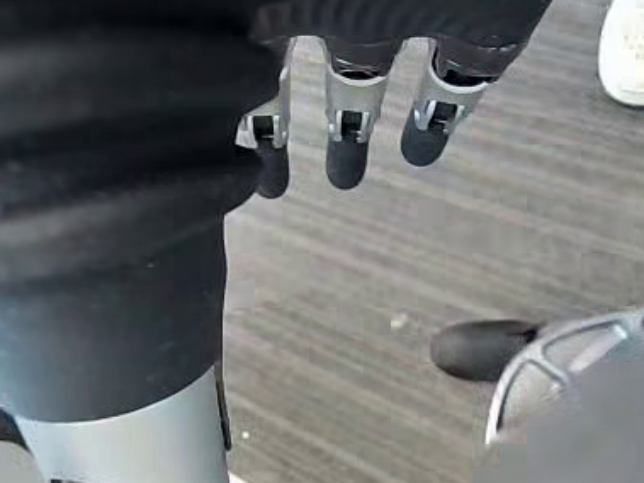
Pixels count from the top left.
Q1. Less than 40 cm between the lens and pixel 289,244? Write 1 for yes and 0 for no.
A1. 0

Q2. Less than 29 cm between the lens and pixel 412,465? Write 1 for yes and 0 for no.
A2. 0

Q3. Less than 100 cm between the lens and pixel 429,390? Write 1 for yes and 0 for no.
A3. 1

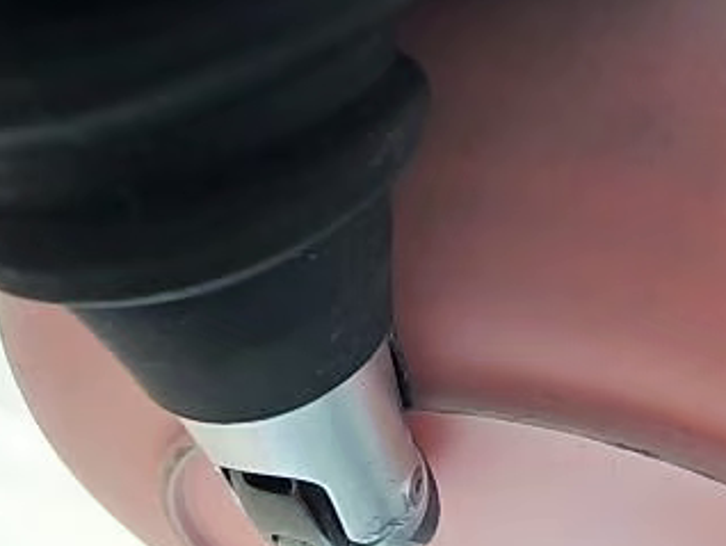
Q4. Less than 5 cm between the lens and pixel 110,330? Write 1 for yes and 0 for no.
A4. 0

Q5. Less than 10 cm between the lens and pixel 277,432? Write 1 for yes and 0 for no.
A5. 1

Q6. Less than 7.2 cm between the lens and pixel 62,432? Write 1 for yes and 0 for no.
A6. 0

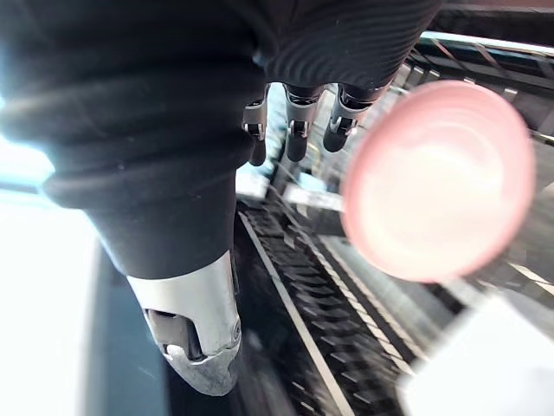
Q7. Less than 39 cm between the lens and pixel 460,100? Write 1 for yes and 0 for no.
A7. 1

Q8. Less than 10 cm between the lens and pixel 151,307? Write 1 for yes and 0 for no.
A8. 1

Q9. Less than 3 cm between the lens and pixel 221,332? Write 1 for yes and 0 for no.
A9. 0

